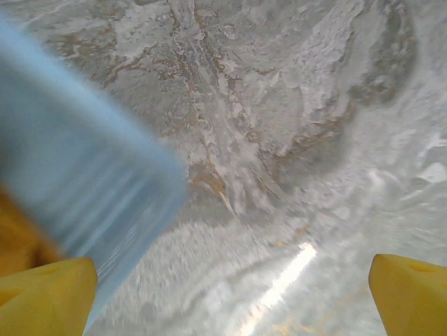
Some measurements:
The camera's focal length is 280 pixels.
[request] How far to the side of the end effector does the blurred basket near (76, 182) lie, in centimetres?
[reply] Left: 10.4 centimetres
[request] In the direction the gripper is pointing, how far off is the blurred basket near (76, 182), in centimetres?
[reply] 9.3 centimetres
